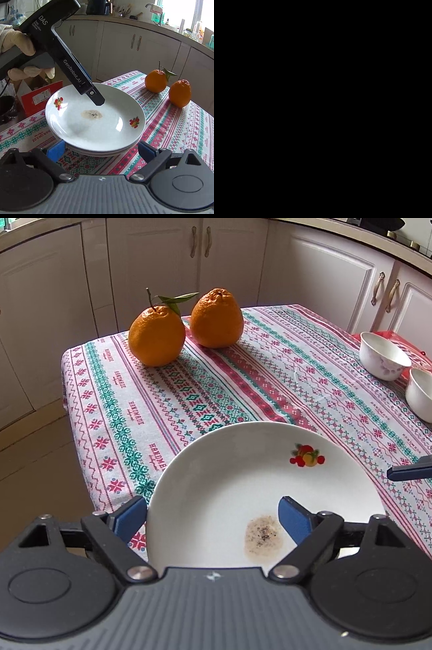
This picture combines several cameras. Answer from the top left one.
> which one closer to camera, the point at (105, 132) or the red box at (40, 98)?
the point at (105, 132)
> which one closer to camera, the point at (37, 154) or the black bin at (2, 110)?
the point at (37, 154)
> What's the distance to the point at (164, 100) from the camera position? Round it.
roughly 38 cm
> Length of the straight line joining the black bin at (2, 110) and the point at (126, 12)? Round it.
roughly 167 cm
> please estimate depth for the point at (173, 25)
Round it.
roughly 105 cm
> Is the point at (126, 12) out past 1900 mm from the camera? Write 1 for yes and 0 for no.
0
